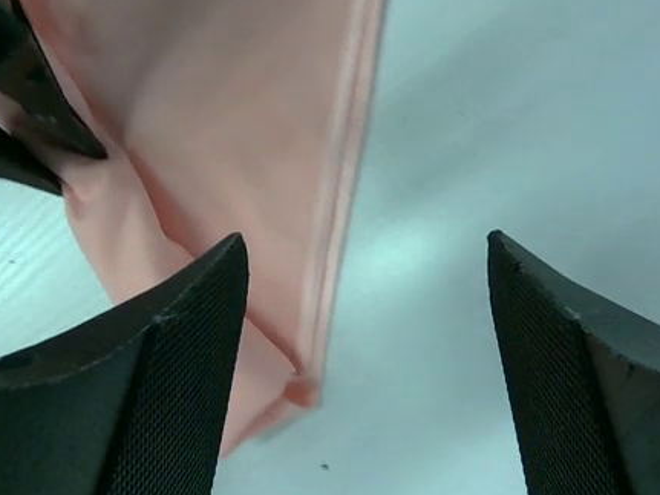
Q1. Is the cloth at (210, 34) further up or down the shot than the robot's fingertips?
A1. The cloth at (210, 34) is further up in the shot.

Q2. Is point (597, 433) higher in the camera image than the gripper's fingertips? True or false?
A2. False.

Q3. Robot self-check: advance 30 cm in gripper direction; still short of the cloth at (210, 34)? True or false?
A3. false

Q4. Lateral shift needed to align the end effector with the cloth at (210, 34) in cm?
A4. From here, 6.8 cm to the left.

